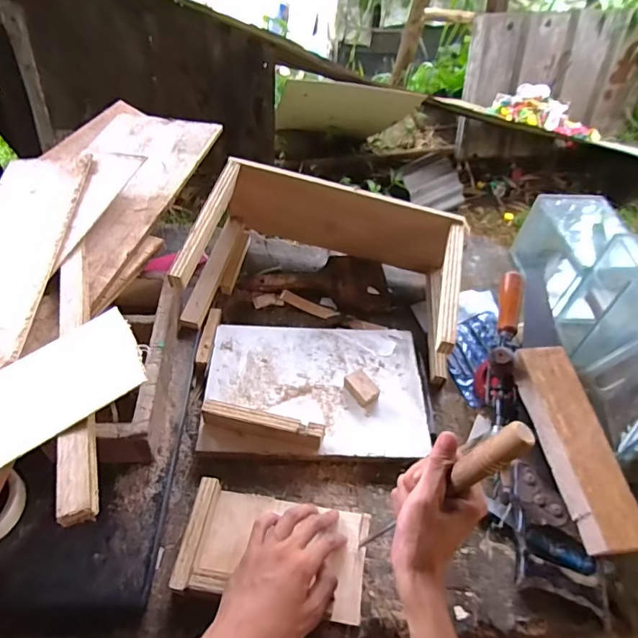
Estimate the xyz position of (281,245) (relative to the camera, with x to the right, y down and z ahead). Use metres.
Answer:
(-0.065, -0.129, 0.802)

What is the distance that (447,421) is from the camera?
1.981ft

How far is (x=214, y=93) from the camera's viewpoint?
2172 millimetres

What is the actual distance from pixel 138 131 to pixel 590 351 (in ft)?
2.662

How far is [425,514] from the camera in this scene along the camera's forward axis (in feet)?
1.263

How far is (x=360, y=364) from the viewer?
2.058 feet

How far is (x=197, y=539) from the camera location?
0.462 meters

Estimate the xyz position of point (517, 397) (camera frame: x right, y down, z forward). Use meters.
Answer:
(0.258, 0.102, 0.593)

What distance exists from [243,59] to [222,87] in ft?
0.659

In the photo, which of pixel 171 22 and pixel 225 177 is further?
pixel 171 22

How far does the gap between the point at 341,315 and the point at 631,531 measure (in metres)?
0.436

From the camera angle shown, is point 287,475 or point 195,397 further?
point 195,397

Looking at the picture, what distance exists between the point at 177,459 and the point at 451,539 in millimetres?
319

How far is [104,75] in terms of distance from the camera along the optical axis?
2.121 meters

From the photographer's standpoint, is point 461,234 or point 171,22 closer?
point 461,234

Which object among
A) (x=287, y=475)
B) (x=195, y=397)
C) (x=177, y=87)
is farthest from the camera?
(x=177, y=87)

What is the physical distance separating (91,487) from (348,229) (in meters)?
0.519

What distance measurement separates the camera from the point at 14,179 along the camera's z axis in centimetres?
65.0

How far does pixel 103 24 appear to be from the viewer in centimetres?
196.4

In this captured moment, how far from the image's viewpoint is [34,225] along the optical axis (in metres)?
0.599

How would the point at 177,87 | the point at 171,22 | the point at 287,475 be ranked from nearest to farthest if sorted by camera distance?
the point at 287,475, the point at 171,22, the point at 177,87

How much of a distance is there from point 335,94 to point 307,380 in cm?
185.9

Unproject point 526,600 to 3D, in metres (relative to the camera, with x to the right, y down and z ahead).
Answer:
(0.213, 0.290, 0.469)
